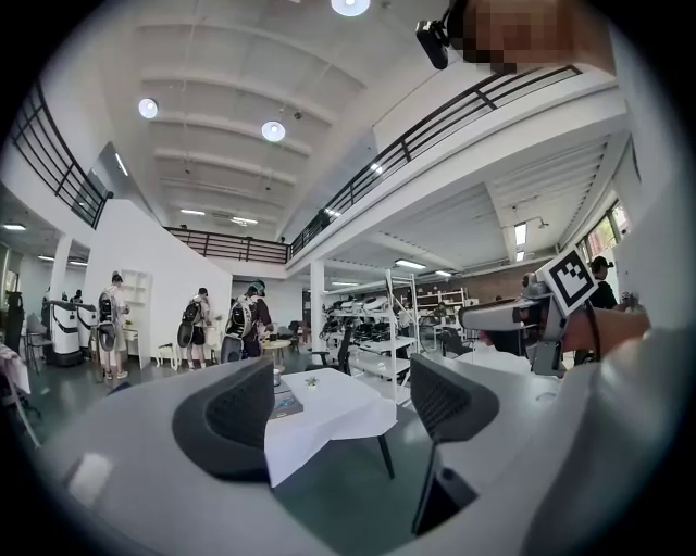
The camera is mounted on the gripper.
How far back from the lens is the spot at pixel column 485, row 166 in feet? 3.6
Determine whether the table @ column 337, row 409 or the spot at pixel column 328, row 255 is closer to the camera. table @ column 337, row 409
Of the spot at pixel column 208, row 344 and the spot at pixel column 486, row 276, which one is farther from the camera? spot at pixel column 486, row 276
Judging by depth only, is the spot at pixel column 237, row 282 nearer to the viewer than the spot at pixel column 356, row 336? Nope
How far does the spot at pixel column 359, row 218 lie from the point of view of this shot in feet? 8.1
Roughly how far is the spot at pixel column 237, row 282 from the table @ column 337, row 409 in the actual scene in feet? 20.4
